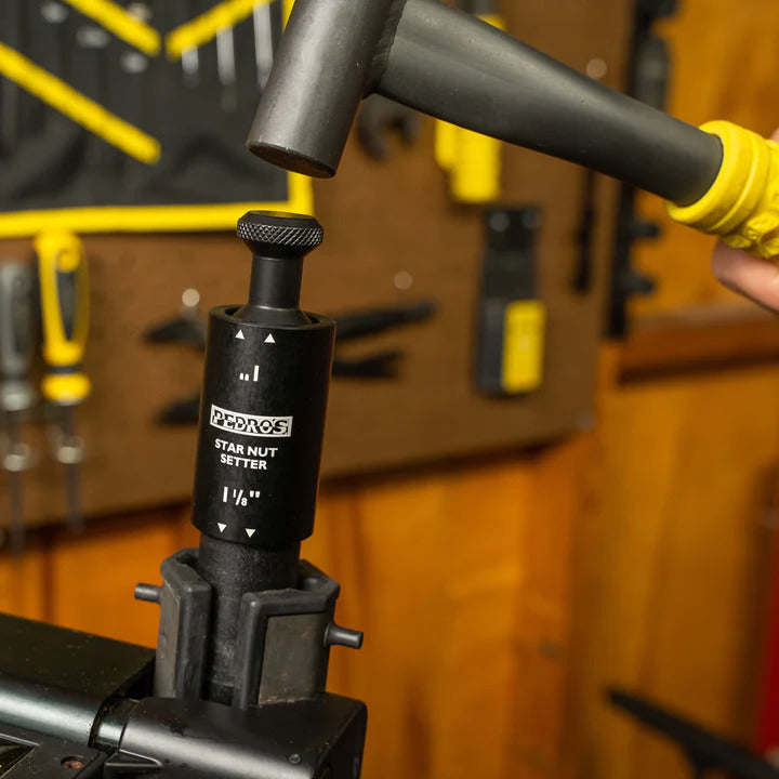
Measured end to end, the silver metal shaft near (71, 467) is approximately 3.2 inches.
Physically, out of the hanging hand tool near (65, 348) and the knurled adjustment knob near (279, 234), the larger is the hanging hand tool.
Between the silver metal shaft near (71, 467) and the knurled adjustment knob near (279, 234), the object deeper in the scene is the silver metal shaft.
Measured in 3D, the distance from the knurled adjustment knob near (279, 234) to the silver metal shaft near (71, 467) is 23.2 inches.
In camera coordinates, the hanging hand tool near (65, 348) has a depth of 39.2 inches.
